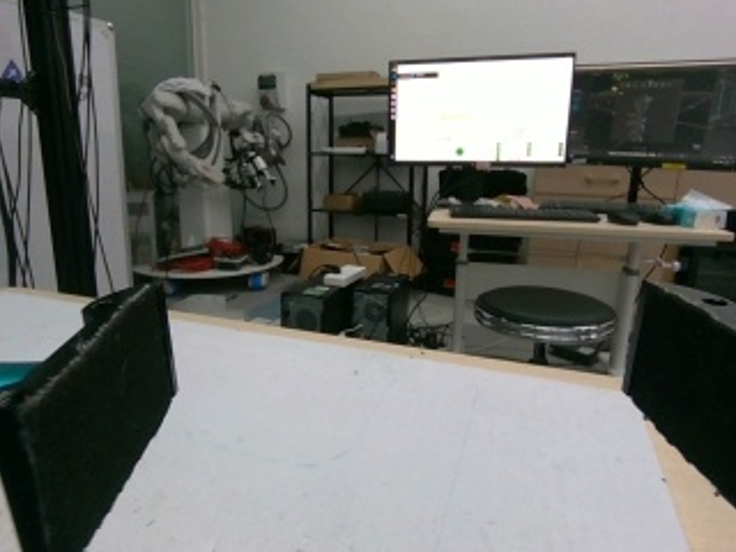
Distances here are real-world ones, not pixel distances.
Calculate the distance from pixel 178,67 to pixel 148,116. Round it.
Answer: Approximately 0.7 meters.
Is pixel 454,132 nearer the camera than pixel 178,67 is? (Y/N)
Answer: Y.
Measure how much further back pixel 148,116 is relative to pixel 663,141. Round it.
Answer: Approximately 1.2 meters.
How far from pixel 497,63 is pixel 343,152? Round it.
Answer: Approximately 1.6 meters.
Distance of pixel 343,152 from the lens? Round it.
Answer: Approximately 3.2 meters.
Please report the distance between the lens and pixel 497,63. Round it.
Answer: Approximately 1.7 meters.
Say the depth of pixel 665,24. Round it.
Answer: Approximately 2.5 meters.
